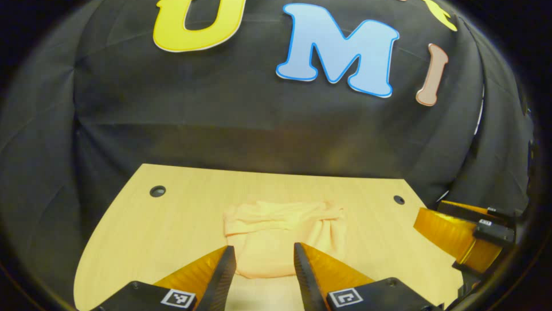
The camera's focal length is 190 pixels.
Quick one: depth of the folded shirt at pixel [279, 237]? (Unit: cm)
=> 43.8
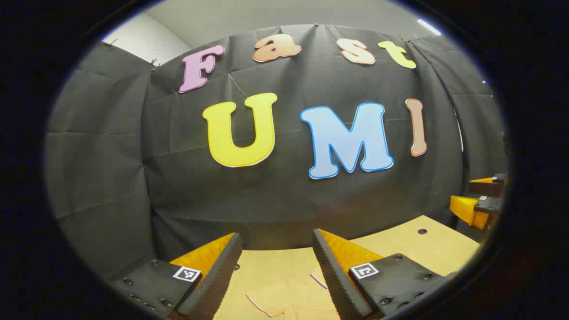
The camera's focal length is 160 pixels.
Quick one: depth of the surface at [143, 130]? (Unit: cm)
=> 63.3
